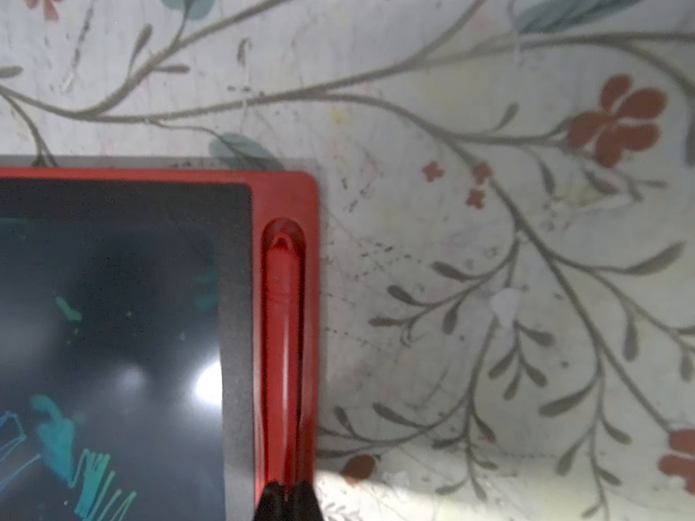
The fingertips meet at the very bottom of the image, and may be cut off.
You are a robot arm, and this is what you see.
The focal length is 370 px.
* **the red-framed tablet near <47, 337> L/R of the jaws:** Left
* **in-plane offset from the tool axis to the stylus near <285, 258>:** Left by 0 centimetres; up by 6 centimetres
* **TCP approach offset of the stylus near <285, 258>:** 2 centimetres
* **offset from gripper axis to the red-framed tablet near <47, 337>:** Left by 7 centimetres; up by 3 centimetres
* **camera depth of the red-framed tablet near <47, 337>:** 10 centimetres
